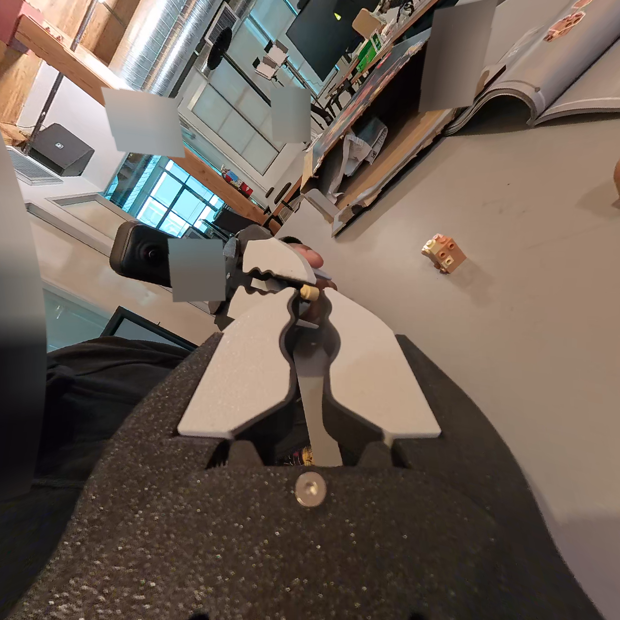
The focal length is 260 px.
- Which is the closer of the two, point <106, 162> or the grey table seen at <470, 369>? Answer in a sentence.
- In this photo, of point <106, 162> and the grey table seen at <470, 369>, the one closer to the camera is the grey table seen at <470, 369>.
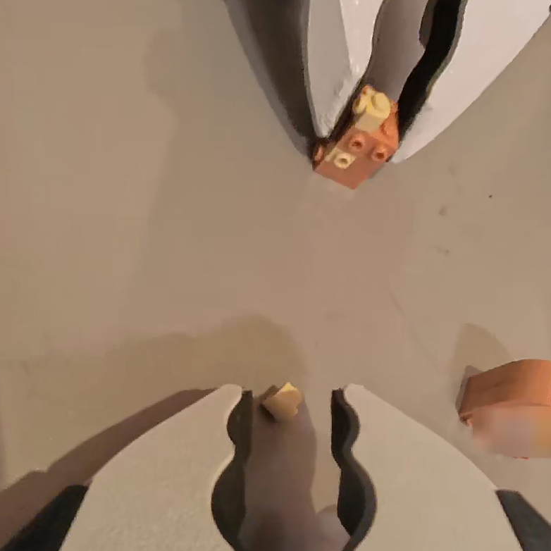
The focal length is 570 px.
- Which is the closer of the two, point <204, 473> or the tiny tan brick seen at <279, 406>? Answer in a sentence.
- In this photo, of point <204, 473> and the tiny tan brick seen at <279, 406>, the one closer to the camera is point <204, 473>.
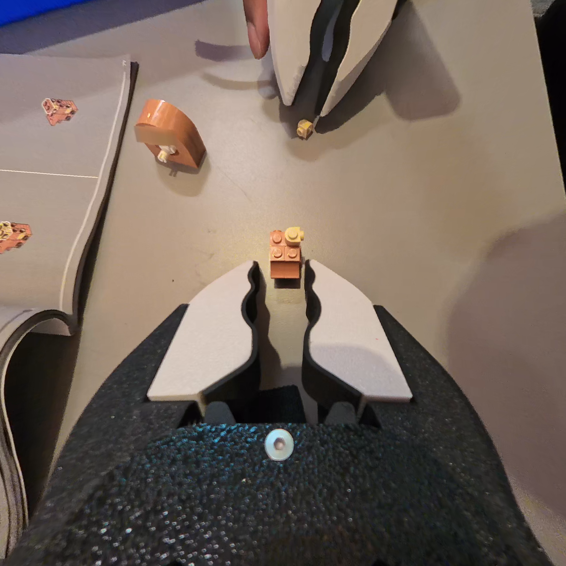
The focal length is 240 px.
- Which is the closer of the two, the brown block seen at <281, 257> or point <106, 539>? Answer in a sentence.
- In this photo, of the brown block seen at <281, 257> and point <106, 539>, the one closer to the camera is point <106, 539>.
